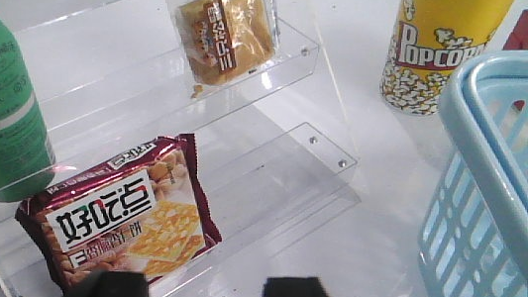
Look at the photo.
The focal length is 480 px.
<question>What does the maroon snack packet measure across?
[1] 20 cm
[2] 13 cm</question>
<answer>[2] 13 cm</answer>
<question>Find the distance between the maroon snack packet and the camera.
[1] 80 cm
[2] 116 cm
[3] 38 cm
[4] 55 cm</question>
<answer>[3] 38 cm</answer>
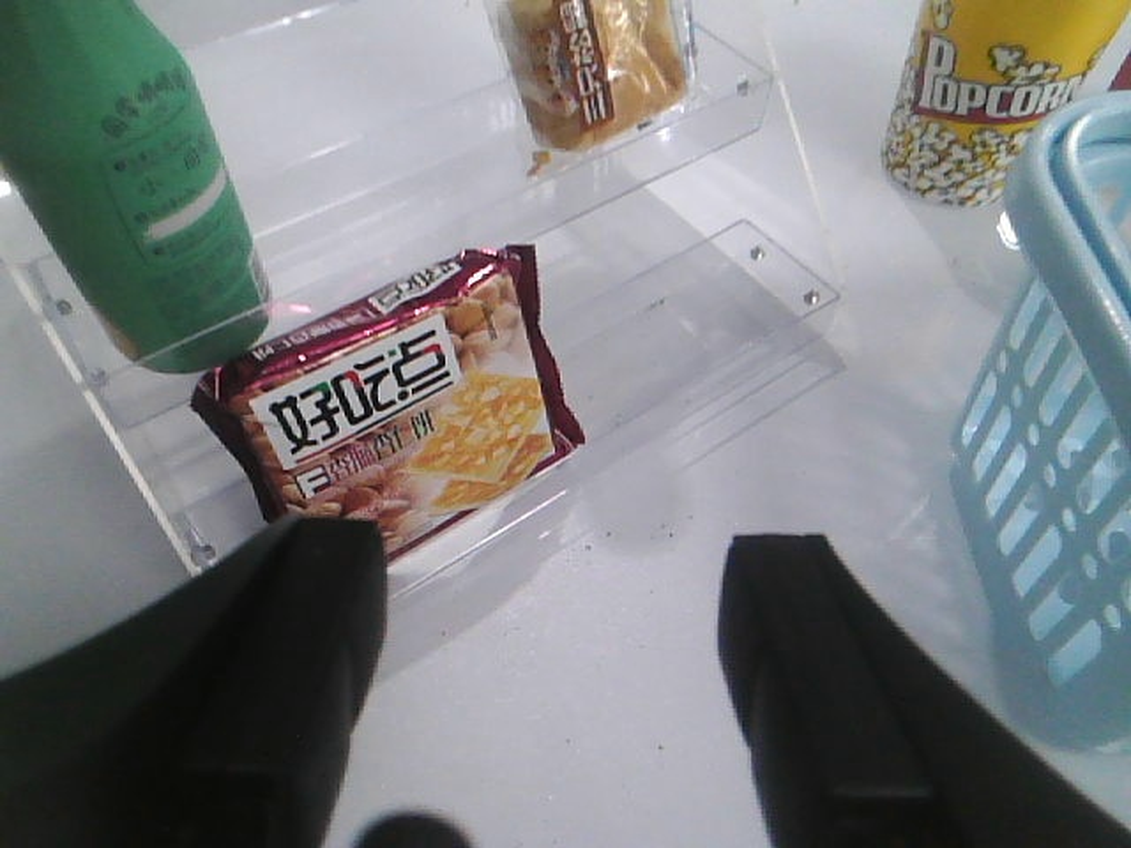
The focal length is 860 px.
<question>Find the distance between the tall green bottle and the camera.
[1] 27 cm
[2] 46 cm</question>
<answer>[1] 27 cm</answer>
